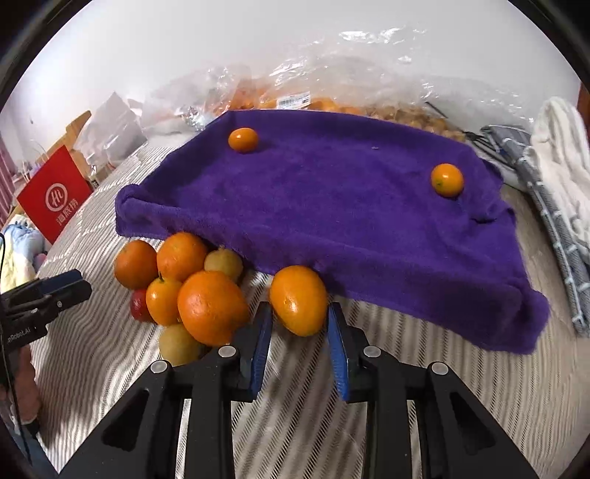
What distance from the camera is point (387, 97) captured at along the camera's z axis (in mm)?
259

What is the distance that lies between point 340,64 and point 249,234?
1.112 feet

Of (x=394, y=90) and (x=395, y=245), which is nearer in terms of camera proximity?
(x=395, y=245)

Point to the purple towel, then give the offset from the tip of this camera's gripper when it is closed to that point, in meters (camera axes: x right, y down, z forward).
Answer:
[332,206], offset (0.026, -0.072, 0.053)

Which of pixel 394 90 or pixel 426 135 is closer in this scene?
pixel 426 135

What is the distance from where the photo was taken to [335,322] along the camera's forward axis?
0.10m

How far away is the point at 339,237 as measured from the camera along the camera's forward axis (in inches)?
6.39

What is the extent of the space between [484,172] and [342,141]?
6.67 inches

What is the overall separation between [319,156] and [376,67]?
20.8cm

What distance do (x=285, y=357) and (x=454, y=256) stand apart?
13.4cm

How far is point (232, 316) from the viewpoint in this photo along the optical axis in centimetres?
10.6

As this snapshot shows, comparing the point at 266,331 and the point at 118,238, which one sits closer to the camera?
the point at 266,331

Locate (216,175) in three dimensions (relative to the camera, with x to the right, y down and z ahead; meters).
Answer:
(-0.091, -0.081, 0.225)

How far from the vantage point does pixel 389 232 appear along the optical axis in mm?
162

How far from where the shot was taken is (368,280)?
0.12 m

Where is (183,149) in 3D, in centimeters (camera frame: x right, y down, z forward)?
(-13.1, -11.4, 21.4)

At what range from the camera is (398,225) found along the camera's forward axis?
6.50 inches

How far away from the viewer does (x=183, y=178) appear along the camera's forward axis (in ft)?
0.70
